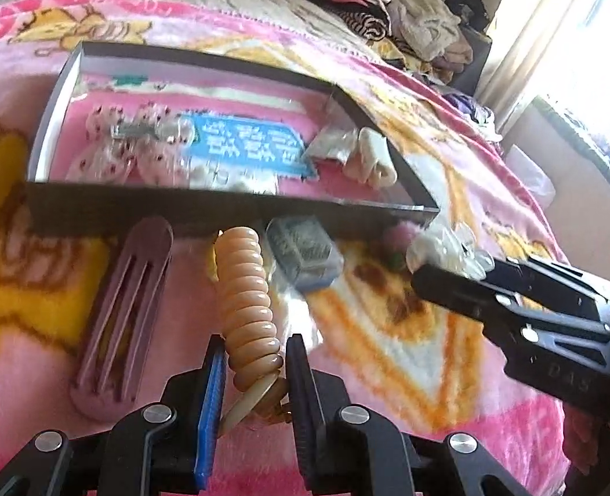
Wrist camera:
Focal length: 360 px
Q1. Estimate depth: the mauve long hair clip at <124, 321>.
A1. about 151 millimetres

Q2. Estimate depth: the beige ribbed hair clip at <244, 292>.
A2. about 116 millimetres

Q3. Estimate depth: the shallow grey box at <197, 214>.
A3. about 192 millimetres

